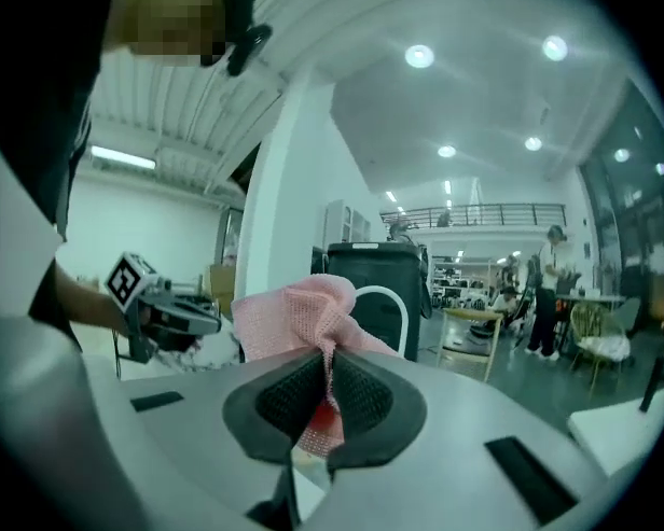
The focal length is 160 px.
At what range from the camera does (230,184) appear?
2539mm

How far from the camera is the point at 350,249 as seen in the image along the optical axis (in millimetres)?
833

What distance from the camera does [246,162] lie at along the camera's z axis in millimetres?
2102

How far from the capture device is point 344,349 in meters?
0.098

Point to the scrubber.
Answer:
(306, 311)

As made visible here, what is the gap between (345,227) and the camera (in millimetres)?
2282

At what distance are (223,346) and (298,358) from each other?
92.1 cm

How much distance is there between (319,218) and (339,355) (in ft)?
7.456

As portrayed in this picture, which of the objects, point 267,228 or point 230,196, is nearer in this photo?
point 267,228

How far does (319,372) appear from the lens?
0.096 m

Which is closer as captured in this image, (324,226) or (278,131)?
(278,131)

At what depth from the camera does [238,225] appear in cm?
216.1

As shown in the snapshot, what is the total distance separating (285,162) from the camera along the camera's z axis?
67.1 cm

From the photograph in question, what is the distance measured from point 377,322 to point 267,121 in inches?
82.99

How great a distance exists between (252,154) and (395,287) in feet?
8.341

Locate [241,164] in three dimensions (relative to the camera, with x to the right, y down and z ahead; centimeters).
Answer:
(-143.0, -161.5, 215.1)

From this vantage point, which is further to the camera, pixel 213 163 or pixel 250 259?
pixel 213 163

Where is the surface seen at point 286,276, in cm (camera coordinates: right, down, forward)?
(-20.2, 4.8, 70.1)
